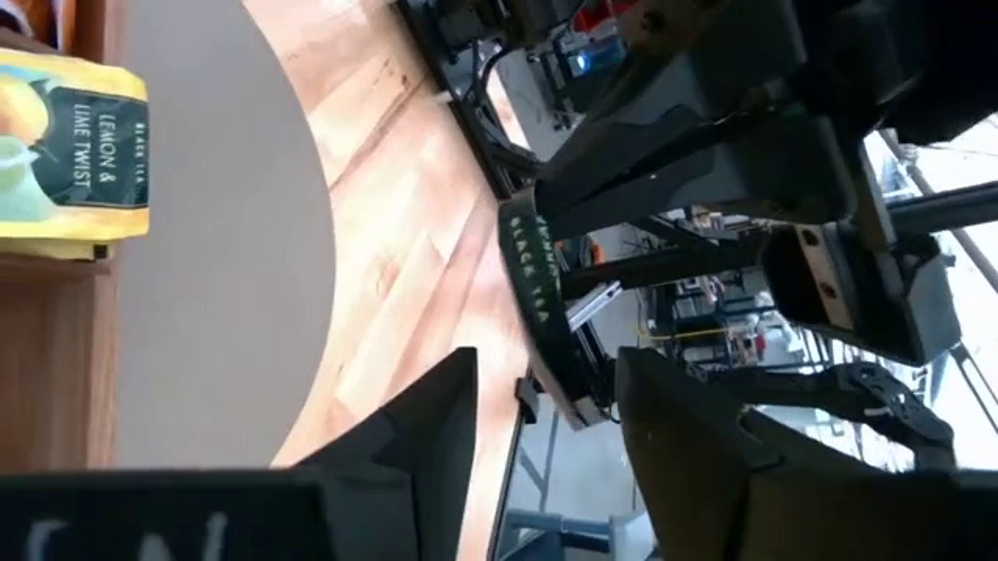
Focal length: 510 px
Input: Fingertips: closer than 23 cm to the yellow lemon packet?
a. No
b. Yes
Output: b
